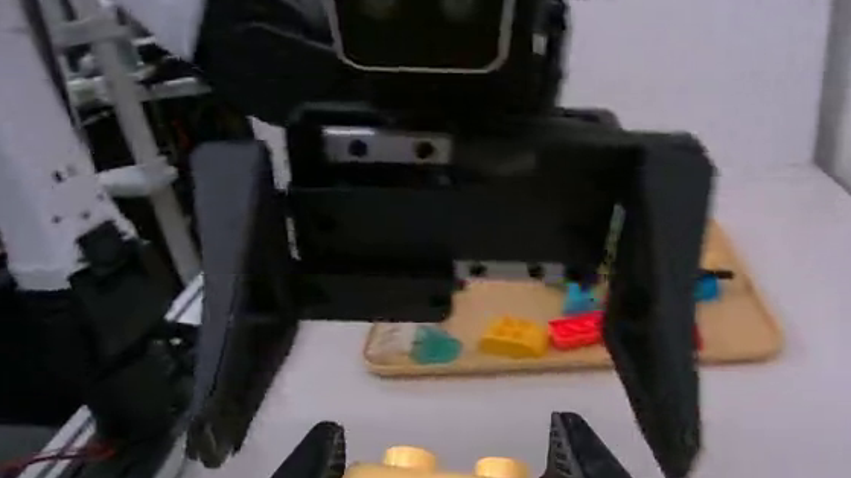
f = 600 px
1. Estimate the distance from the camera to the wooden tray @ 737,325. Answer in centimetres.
54.4cm
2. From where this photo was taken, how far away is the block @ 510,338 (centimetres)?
54.3cm
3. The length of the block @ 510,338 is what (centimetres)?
5.8cm
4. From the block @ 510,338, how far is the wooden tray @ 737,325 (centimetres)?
20.8cm
